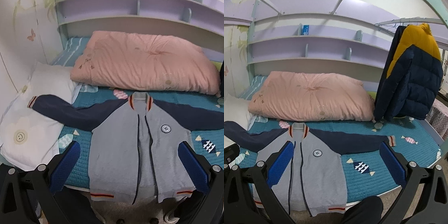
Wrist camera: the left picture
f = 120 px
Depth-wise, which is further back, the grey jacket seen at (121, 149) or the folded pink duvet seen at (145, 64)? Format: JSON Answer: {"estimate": "folded pink duvet"}
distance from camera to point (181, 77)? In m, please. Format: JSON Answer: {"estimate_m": 0.583}
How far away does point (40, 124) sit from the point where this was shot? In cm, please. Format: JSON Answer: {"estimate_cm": 52.1}
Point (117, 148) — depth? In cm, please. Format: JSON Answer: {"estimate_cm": 49.8}
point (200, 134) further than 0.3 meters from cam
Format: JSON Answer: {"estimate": true}
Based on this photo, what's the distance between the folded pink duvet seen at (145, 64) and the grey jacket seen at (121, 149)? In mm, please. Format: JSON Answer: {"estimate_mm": 464}
